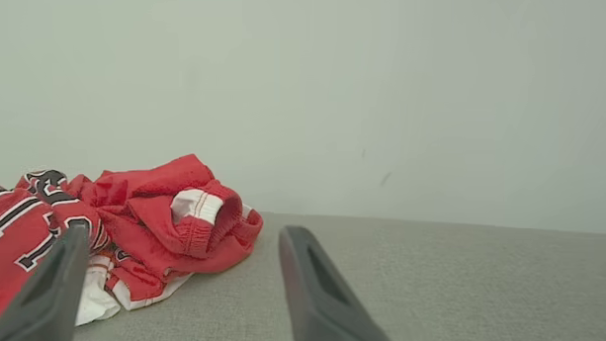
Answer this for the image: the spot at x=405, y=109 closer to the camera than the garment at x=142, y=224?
nope
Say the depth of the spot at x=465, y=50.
25.6 inches
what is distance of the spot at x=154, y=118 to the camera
25.0 inches
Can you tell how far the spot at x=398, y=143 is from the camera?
26.6 inches
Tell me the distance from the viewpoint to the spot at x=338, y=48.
25.0 inches
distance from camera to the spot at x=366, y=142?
26.4 inches
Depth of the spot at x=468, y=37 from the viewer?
25.4 inches
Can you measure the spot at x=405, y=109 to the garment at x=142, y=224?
15.9 inches
